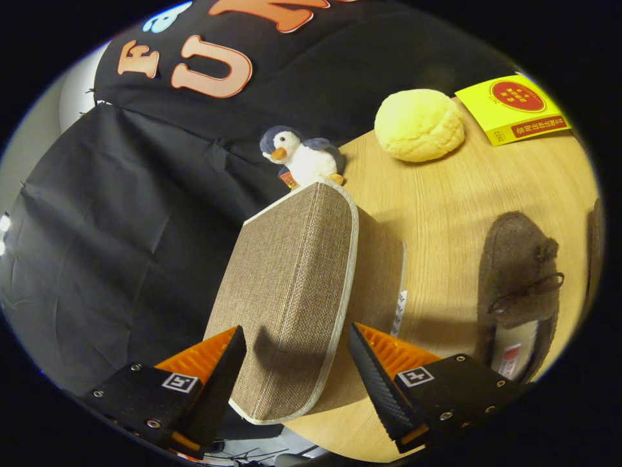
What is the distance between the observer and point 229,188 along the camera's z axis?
882 millimetres

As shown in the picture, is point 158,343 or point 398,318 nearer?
point 398,318

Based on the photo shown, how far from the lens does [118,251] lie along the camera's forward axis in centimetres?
60.4

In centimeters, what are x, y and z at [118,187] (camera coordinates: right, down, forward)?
(-83.3, -25.0, 62.1)

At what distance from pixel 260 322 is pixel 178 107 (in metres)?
0.980

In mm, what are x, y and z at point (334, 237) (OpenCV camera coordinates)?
(20, 3, 184)

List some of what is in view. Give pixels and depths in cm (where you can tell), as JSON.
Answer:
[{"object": "storage box", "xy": [295, 279], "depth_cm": 15.7}, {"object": "wooden table", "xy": [444, 214], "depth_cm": 26.5}, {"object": "yellow bun-shaped toy", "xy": [420, 124], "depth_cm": 25.2}, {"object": "yellow booklet", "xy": [512, 107]}, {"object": "brown suede shoe", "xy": [519, 285]}, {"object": "small penguin plush", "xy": [299, 155], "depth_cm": 46.7}]

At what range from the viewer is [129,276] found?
0.615 meters

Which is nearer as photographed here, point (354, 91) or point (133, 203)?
point (354, 91)

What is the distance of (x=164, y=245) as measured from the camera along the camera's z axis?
2.341ft

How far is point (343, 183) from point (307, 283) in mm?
410

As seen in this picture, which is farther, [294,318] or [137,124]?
[137,124]

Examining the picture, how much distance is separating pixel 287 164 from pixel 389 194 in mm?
259

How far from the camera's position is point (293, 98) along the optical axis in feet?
1.810

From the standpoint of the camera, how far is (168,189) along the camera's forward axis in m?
0.738

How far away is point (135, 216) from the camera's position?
66.2cm

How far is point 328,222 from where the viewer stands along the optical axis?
18.6 cm

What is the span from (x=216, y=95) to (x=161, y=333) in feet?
3.616
